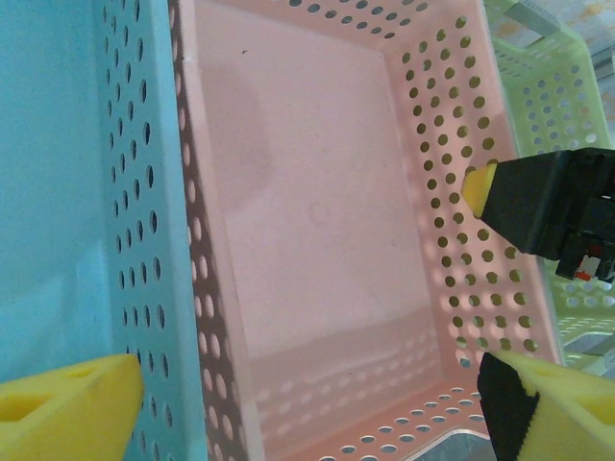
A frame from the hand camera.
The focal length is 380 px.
point column 97, row 381 depth (from camera): 77 mm.
point column 287, row 415 vs point column 567, row 76 farther: Point column 567, row 76.
point column 389, row 337 vs point column 72, row 103 closest: Point column 72, row 103.
distance between point column 97, row 381 and point column 72, row 103: 143 mm.
point column 80, row 70 z-depth: 174 mm.
dist point column 80, row 70 to point column 287, row 415: 202 mm.
point column 226, row 216 distance from viewpoint: 205 mm.
